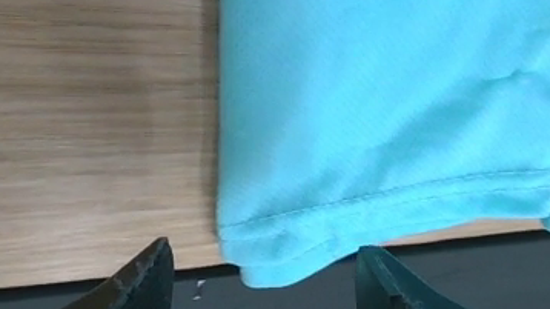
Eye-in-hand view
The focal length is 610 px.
- the cloth at [496, 14] lateral side: right
- fingertip plane to the cloth at [496, 14]: 63 millimetres
